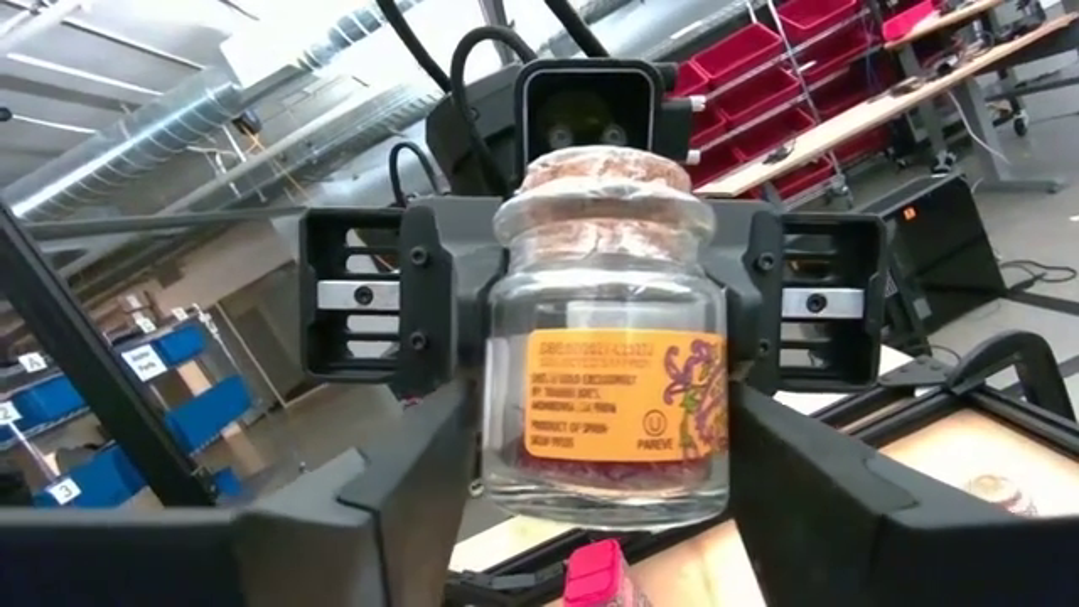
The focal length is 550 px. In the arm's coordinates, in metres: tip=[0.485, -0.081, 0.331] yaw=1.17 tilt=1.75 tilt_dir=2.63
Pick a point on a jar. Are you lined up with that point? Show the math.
Jar: at (604, 381)
Spot straight below the gripper: (593, 396)
Error right in the image ≈ 0.005 m
Error up in the image ≈ -0.027 m, after correcting for the viewing angle (in raw pixels, the point is above the landing spot)
Image right, in the arm's axes = (cos(yaw), sin(yaw)) = (cos(1.17), sin(1.17)) = (0.390, 0.921)
Image up, in the arm's axes = (-sin(yaw), cos(yaw)) = (-0.921, 0.390)
Move = error right × image right + error up × image up = 0.005 × (0.390, 0.921) + (-0.027) × (-0.921, 0.390) = (0.027, -0.006) m
Goal = tip + move = (0.485, -0.081) + (0.027, -0.006) = (0.512, -0.087) m
Distance to move = √(0.027² + (-0.006)²) = 0.028 m
Lined up (within 0.02 m)? 0.028 ≥ 0.02, so no
